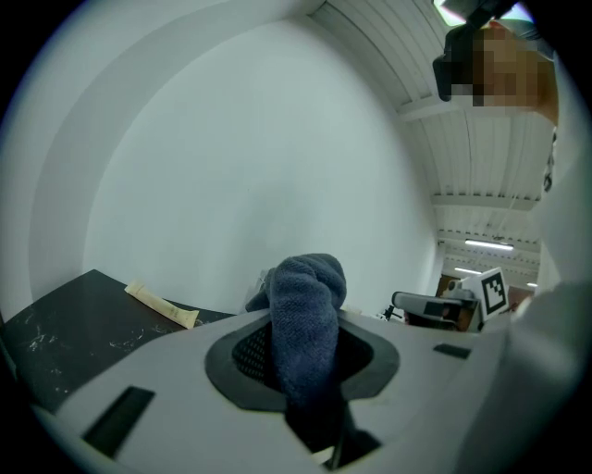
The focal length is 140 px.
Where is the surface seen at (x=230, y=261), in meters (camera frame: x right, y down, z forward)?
(-0.200, 0.069, 0.391)

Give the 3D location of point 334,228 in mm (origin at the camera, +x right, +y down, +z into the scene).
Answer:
(164, -47, 608)

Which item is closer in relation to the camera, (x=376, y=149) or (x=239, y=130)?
(x=239, y=130)

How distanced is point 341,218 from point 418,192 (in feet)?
5.11

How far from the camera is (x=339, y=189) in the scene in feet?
1.96

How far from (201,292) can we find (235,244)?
0.18 metres

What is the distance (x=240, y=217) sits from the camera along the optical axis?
0.40m

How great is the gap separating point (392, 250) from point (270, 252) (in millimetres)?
1032

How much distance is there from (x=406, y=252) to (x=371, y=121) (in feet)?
4.12

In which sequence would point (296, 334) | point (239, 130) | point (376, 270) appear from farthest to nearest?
point (376, 270)
point (239, 130)
point (296, 334)

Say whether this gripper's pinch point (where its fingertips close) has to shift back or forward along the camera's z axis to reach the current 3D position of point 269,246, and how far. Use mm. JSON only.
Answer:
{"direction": "forward", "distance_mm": 346}

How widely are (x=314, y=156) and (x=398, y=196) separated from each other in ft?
2.93

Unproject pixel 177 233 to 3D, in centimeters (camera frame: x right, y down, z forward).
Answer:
(-32.2, -1.3, 30.4)

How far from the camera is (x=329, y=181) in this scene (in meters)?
0.56

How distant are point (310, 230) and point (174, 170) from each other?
483 millimetres

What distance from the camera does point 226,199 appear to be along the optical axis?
1.200 ft

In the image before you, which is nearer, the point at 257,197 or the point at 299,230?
the point at 257,197

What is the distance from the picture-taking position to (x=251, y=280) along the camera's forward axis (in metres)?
0.43

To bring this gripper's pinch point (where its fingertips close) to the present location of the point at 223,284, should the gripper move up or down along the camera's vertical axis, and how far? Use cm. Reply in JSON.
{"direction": "down", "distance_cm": 8.7}

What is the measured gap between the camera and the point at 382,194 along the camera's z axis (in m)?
0.82

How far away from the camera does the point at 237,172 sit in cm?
37.1

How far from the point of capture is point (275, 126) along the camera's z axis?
0.41 m

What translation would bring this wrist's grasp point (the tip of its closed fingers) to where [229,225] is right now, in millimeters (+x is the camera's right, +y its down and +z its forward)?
(-205, -92, 270)

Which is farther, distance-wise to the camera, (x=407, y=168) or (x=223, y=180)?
(x=407, y=168)

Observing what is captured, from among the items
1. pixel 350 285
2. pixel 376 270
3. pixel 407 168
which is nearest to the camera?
pixel 350 285

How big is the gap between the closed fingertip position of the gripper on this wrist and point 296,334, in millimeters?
50

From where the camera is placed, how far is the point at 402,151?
103.0cm
